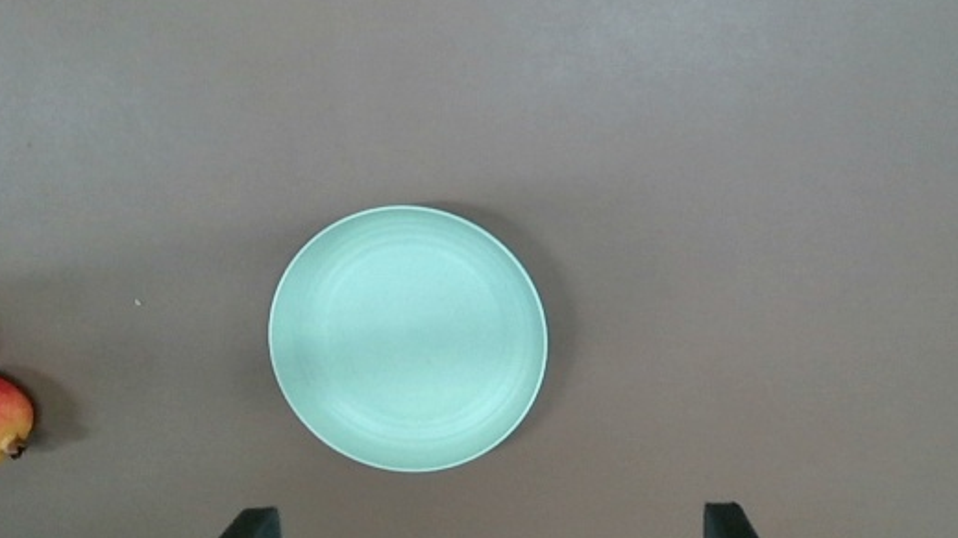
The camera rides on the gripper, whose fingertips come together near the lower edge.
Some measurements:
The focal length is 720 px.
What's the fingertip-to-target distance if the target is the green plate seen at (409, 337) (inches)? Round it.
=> The separation between the fingertips and the green plate seen at (409, 337) measures 17 inches.
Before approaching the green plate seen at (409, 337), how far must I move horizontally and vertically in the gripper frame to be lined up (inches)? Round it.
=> The in-plane displacement from the gripper axis to the green plate seen at (409, 337) amounts to 4 inches to the left and 2 inches down.
